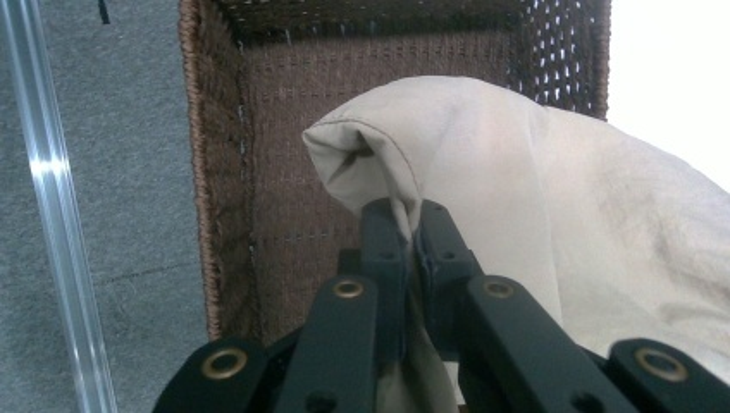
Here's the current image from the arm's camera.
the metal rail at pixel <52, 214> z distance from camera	0.95 m
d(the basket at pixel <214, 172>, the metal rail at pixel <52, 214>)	1.00 m
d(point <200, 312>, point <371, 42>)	0.92 m
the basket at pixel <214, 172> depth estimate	0.23 m
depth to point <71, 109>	0.93 m
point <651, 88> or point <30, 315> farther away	Point <30, 315>
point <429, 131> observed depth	0.13 m
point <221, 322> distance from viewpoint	0.23 m
